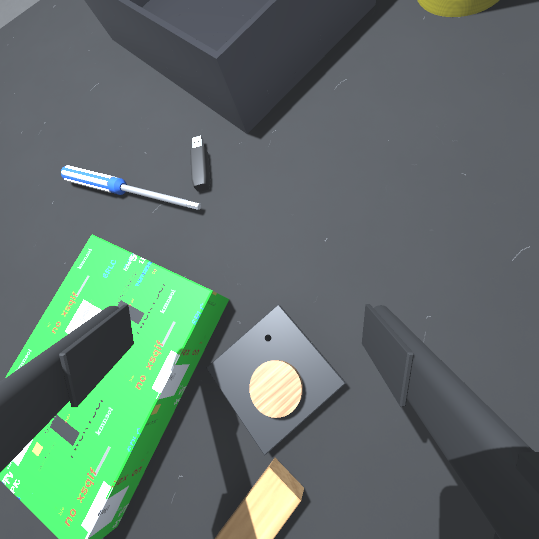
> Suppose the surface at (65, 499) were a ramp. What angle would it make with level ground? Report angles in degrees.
about 0 deg
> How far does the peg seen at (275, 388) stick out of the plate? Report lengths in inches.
about 0.3 inches
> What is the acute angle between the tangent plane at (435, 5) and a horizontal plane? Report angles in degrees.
about 90 deg
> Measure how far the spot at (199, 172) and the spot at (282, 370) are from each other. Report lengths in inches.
about 6.2 inches
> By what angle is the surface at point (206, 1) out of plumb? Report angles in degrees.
about 90 deg
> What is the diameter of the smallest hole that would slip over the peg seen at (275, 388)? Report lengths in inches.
about 1.2 inches
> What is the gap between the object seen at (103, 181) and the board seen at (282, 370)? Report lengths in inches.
about 3.8 inches
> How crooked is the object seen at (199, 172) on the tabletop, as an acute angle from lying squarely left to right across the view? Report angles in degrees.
about 83 deg
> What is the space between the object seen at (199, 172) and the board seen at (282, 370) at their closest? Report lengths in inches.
about 4.4 inches
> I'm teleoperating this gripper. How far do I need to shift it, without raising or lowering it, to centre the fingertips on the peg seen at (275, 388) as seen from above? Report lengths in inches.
about 1.2 inches
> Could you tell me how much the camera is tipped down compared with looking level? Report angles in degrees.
about 69 deg
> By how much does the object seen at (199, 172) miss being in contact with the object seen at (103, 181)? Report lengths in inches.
about 0.4 inches
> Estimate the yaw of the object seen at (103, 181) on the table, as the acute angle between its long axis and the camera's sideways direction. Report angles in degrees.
about 21 deg
